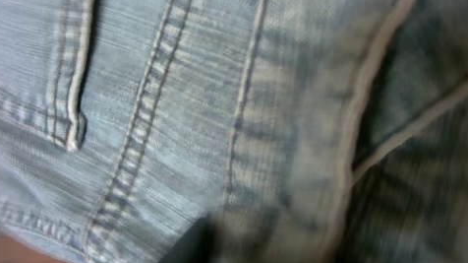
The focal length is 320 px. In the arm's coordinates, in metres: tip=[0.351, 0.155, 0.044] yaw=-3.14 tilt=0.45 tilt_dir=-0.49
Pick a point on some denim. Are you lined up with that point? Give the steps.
Denim: at (306, 90)
Going straight down, the gripper lands at: (296, 176)
Gap right in the image ~ 0.002 m
Gap up in the image ~ 0.037 m
Image right, in the arm's axes = (cos(yaw), sin(yaw)) = (cos(-3.14), sin(-3.14)) = (-1.000, -0.002)
Image up, in the arm's axes = (-sin(yaw), cos(yaw)) = (0.002, -1.000)
Move = gap right * image right + gap up * image up = 0.002 * (-1.000, -0.002) + 0.037 * (0.002, -1.000) = (-0.002, -0.037) m
Target = tip + move = (0.351, 0.155) + (-0.002, -0.037) = (0.349, 0.118) m
Distance to move = sqrt((-0.002)**2 + (-0.037)**2) = 0.037 m
Lined up (within 0.02 m)? 0.037 >= 0.02, so no
